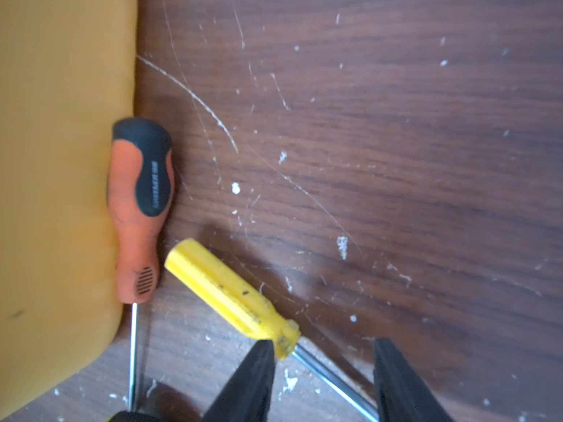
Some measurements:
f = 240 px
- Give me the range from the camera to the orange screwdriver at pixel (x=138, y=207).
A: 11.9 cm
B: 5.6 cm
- A
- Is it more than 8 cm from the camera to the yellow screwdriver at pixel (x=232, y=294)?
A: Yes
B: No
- A
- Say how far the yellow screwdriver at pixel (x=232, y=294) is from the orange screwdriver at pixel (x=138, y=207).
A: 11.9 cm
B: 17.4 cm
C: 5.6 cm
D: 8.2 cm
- C
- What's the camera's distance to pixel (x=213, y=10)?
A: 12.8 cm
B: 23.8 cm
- A
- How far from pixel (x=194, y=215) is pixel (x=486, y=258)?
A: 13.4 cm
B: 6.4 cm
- A
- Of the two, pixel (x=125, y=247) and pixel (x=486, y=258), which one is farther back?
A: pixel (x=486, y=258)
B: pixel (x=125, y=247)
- B
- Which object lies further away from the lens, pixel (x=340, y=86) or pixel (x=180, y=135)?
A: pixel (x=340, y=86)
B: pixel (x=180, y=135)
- B
